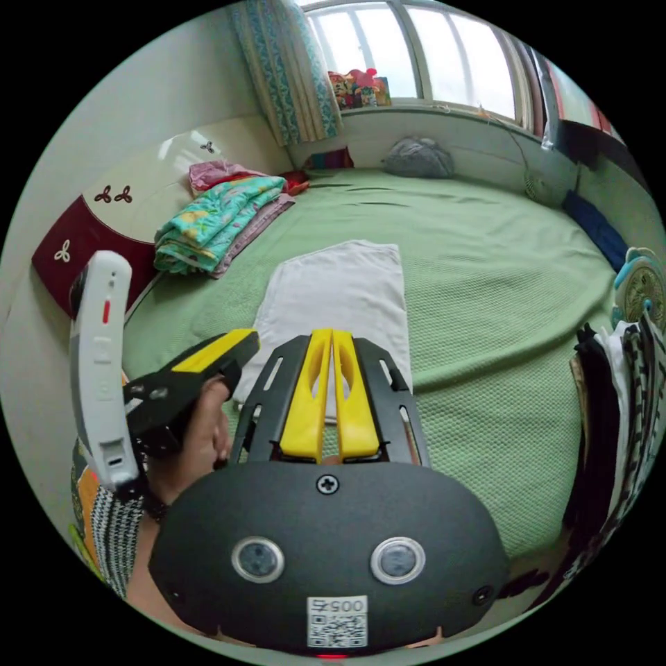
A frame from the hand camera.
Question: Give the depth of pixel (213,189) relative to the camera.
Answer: 53.9 centimetres

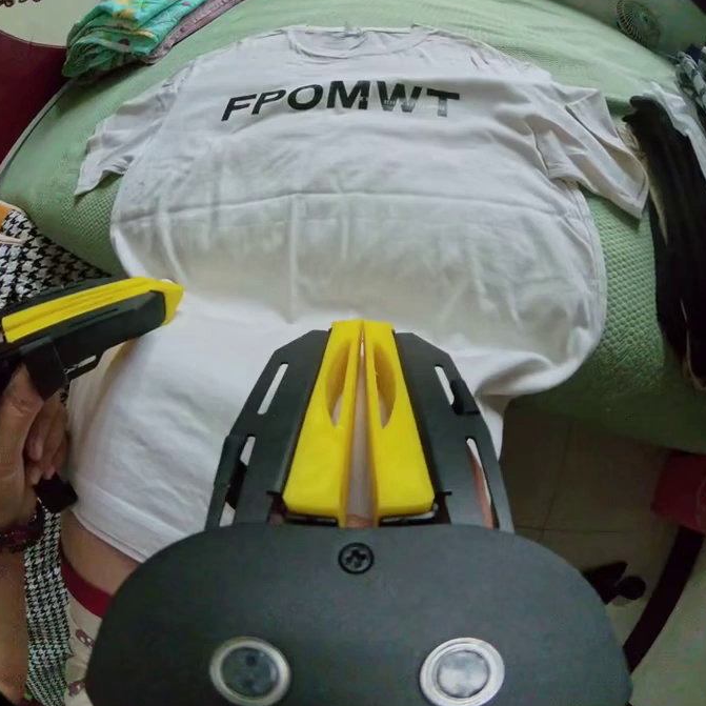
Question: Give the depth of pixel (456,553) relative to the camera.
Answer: 4.6 centimetres

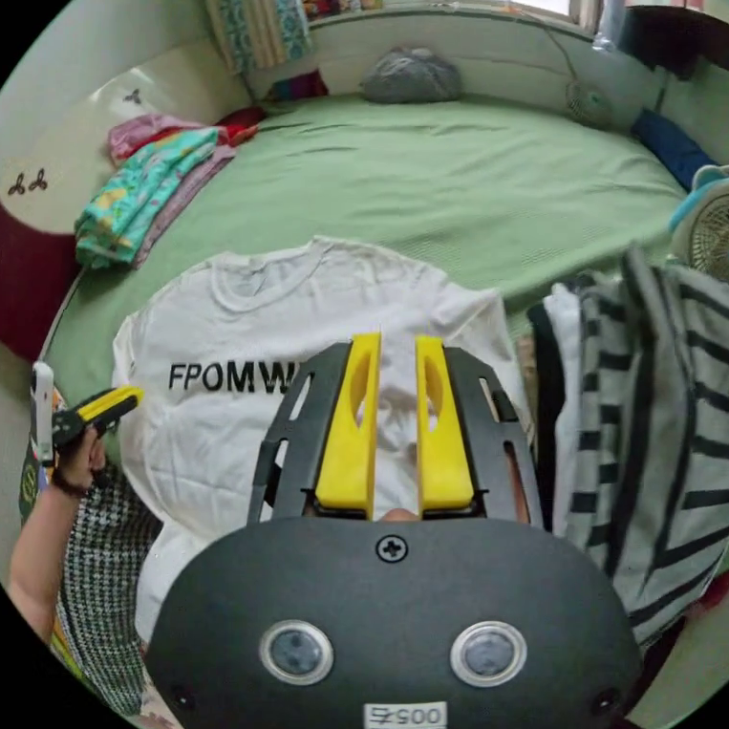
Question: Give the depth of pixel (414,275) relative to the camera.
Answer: 32.2 centimetres

